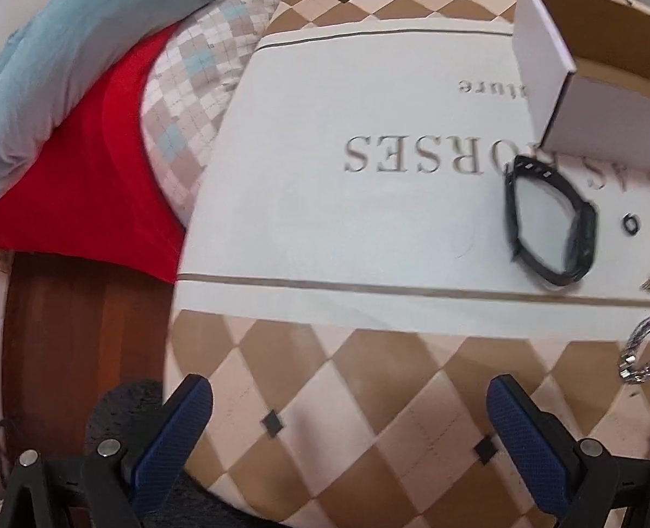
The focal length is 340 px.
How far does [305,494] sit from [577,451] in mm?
154

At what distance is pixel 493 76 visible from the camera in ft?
0.65

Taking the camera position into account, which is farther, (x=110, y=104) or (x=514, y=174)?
(x=110, y=104)

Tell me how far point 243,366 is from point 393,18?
311mm

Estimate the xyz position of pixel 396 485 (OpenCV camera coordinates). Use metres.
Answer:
(0.037, 0.119, 0.147)

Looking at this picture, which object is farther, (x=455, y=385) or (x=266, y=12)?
(x=266, y=12)

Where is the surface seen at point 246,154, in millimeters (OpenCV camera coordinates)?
(-59, -82, 236)

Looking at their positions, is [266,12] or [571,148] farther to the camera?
[266,12]

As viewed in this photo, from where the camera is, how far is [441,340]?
0.16 m

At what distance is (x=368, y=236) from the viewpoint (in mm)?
190

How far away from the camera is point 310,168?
0.21 m

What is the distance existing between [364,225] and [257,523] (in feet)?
0.66

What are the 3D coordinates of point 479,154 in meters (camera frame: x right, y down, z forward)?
(0.095, -0.070, 0.184)

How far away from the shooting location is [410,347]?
16.7cm

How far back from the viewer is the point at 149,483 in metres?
0.06

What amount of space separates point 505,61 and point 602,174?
11.7 cm

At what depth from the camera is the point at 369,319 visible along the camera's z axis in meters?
0.18

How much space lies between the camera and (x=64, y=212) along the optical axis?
1.250ft

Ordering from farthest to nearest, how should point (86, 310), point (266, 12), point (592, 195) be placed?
1. point (86, 310)
2. point (266, 12)
3. point (592, 195)

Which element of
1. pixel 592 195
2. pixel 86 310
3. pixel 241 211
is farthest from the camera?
pixel 86 310

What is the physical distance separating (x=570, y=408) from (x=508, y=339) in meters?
0.06

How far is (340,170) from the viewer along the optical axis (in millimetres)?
208

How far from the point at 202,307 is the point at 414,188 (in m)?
0.15
